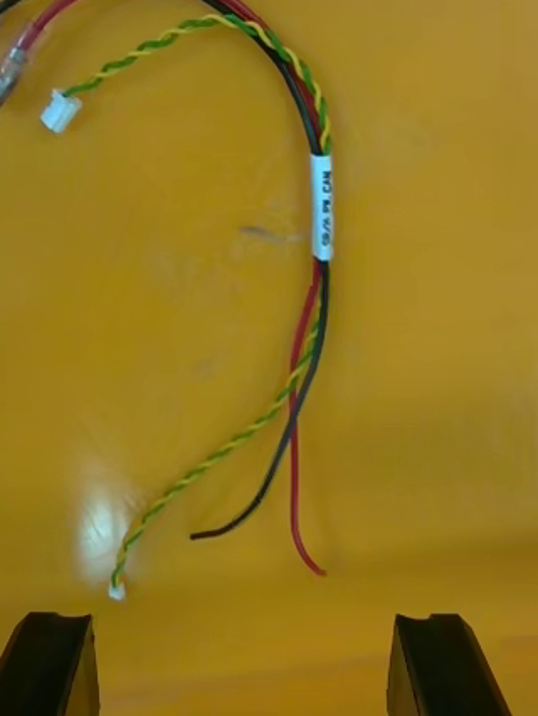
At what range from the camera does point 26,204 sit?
152 millimetres

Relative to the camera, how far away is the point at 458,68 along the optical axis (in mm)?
144

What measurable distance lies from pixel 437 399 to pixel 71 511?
4.19 inches

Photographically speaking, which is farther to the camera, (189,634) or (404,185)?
(189,634)

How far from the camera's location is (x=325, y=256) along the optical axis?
158 mm

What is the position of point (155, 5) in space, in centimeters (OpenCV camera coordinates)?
(-2.4, -7.5, 13.5)

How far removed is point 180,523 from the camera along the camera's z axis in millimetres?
192

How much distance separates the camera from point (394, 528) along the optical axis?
0.196 m

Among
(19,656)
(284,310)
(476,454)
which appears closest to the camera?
(19,656)

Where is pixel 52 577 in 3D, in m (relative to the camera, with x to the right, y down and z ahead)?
(-0.064, 0.065, 0.199)

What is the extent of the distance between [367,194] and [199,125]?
4.2cm

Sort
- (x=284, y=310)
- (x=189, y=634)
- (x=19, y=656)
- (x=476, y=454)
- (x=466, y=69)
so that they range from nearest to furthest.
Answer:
1. (x=19, y=656)
2. (x=466, y=69)
3. (x=284, y=310)
4. (x=476, y=454)
5. (x=189, y=634)

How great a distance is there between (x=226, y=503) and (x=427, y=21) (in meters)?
0.133

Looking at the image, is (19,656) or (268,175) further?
(268,175)

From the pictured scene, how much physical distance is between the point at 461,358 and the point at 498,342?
1.0 cm

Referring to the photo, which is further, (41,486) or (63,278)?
(41,486)

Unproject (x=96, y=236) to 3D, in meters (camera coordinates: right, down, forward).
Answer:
(-0.041, -0.029, 0.156)

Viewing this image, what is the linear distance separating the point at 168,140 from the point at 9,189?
0.039m

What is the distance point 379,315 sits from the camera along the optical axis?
0.168 meters

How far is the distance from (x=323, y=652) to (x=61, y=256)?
0.482 feet

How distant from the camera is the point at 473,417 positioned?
18.2 cm

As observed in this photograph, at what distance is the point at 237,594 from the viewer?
0.204 m

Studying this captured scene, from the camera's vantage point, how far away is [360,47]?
141mm
